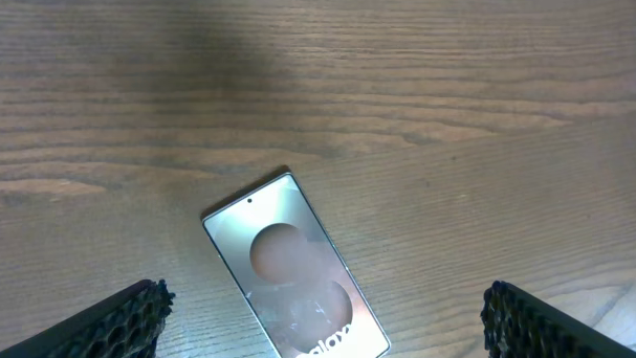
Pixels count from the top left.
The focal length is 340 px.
distance from camera to the surface at [462, 327]? Round it. Spell it out.
Twenty-nine centimetres.
Depth to the surface at [38, 339], please. Round it. Spell it out.
Six centimetres.
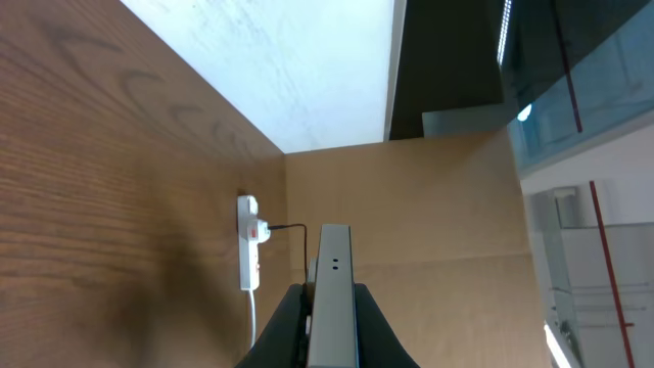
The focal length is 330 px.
distance from camera to the surface at [223, 185]? Round it. Spell it out.
Sixty-nine centimetres.
Depth to the surface at [28, 166], please. Round it. Spell it out.
Twenty-nine centimetres.
